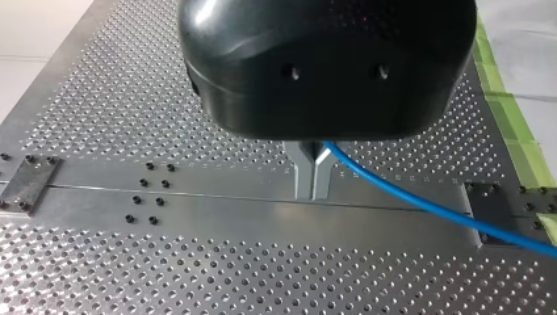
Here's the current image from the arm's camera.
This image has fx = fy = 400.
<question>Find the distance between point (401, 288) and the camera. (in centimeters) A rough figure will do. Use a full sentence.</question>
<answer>The range from the camera to point (401, 288) is 46 cm.</answer>
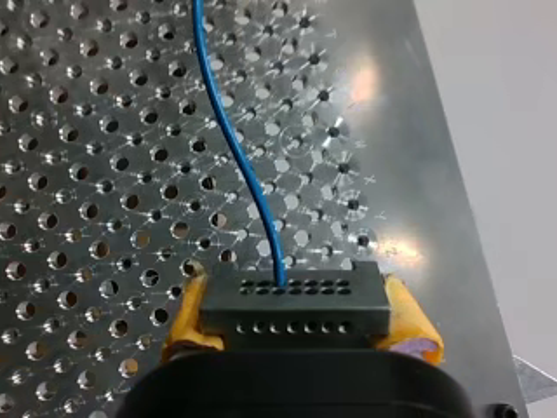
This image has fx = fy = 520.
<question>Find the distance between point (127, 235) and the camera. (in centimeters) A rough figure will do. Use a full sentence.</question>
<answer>The range from the camera to point (127, 235) is 26 cm.</answer>
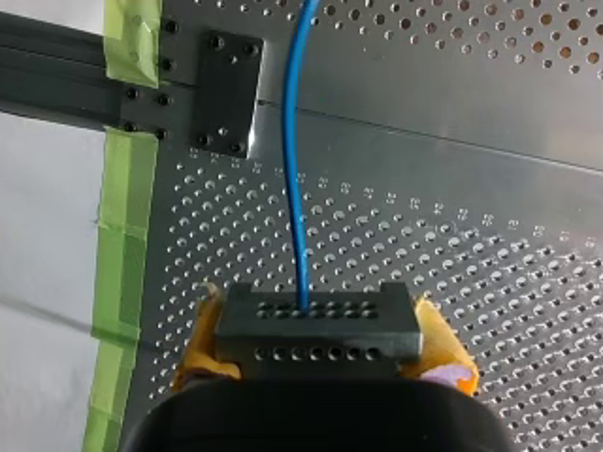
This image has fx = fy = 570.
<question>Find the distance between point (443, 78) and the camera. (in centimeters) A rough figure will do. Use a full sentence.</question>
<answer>The range from the camera to point (443, 78) is 45 cm.</answer>
